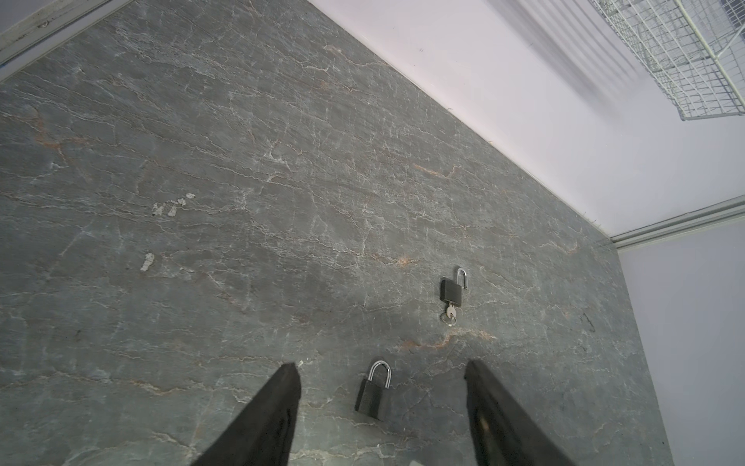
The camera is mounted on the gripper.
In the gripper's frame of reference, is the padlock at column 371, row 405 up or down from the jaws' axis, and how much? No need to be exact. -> down 7 inches
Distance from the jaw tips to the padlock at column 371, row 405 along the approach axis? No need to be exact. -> around 4 inches
